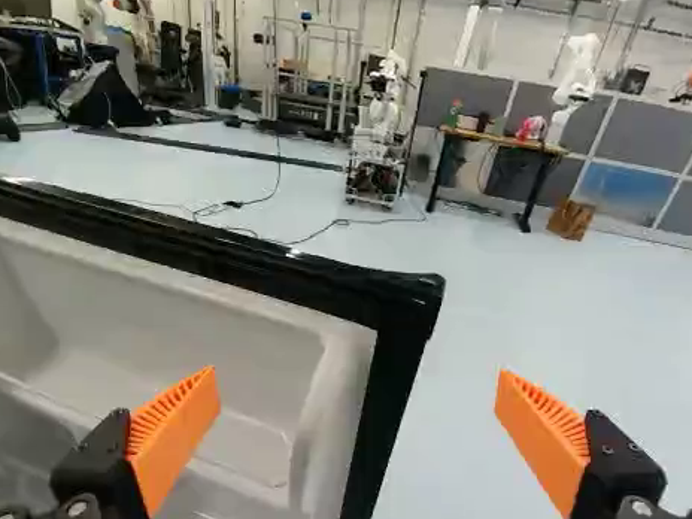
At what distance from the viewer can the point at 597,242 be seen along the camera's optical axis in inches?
132.79

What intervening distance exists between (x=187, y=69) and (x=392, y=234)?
24.307 feet

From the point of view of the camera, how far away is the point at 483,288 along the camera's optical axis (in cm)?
217.5

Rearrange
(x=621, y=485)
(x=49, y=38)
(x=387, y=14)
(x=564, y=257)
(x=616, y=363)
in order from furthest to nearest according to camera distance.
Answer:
(x=387, y=14) > (x=49, y=38) > (x=564, y=257) > (x=616, y=363) > (x=621, y=485)

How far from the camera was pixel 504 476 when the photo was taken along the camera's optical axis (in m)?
1.01

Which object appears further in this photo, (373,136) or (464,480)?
(373,136)

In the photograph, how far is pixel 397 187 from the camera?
3226 mm

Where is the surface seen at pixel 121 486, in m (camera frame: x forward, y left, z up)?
(0.105, 0.070, -0.071)

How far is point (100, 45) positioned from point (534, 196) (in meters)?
5.38

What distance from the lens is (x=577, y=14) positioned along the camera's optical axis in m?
6.50

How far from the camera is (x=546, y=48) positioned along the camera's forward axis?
266.70 inches

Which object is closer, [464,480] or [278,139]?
[464,480]

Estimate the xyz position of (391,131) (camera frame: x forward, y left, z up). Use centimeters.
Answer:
(304.3, -38.2, 103.2)

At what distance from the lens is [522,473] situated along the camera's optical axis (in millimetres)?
1026

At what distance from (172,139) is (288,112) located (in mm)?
1982

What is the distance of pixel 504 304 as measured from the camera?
201.8 centimetres

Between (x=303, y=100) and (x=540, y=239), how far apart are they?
14.073 feet

